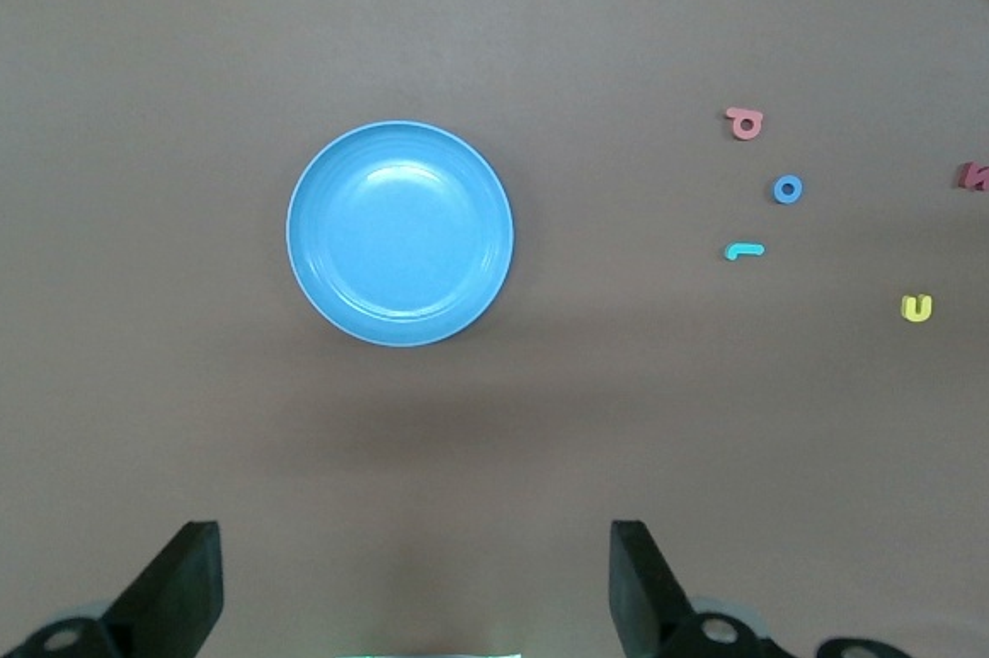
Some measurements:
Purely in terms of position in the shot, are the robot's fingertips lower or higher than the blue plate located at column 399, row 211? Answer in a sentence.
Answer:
The robot's fingertips are lower in the shot.
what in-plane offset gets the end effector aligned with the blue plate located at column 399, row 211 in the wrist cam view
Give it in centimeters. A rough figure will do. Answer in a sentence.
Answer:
4 cm to the left and 9 cm up should do it.
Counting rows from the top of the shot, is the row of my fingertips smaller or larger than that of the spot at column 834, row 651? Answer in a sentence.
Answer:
The row number is smaller for the fingertips.
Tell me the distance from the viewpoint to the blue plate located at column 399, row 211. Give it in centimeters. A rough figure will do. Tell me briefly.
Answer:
59 cm.
